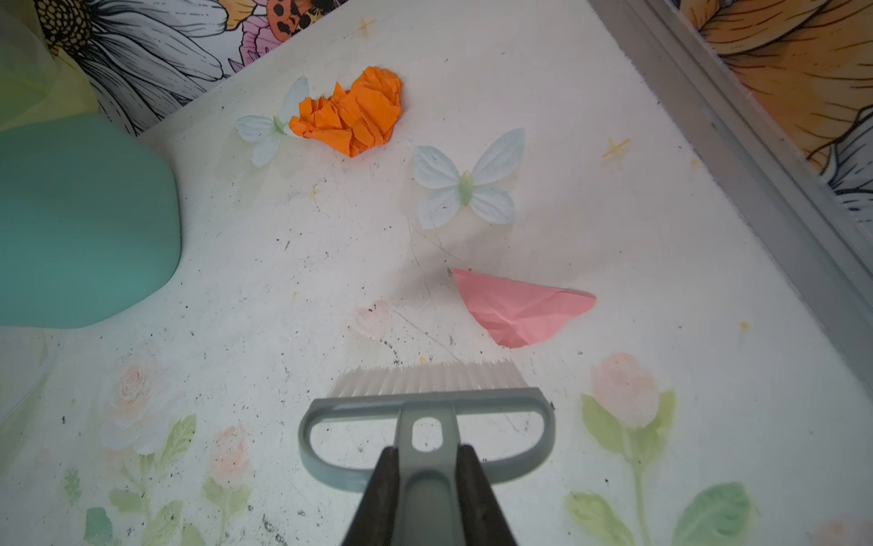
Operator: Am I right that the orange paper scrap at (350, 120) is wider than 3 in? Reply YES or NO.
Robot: YES
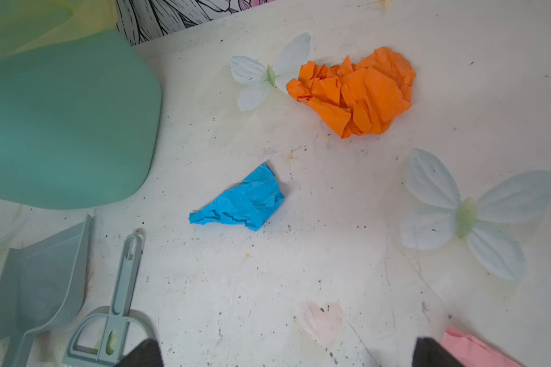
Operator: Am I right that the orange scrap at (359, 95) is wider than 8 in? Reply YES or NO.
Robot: NO
